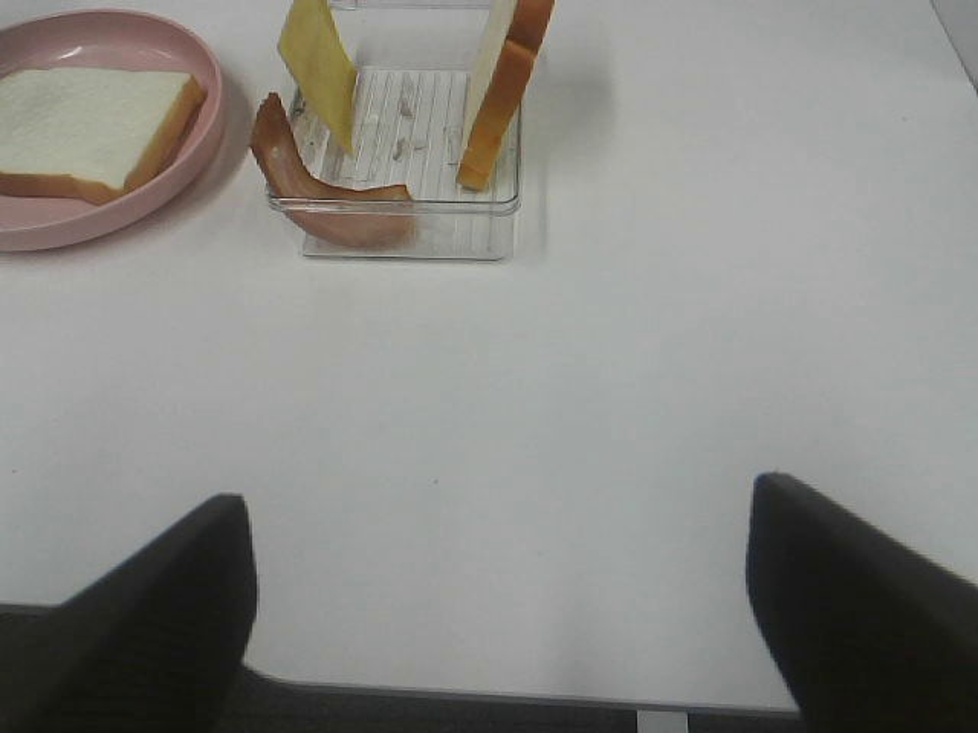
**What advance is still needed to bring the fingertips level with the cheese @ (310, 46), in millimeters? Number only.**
386

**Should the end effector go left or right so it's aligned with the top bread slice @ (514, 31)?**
right

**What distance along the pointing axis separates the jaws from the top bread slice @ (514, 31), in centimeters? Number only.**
30.3

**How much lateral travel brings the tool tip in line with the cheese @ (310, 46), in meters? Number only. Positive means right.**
-0.097

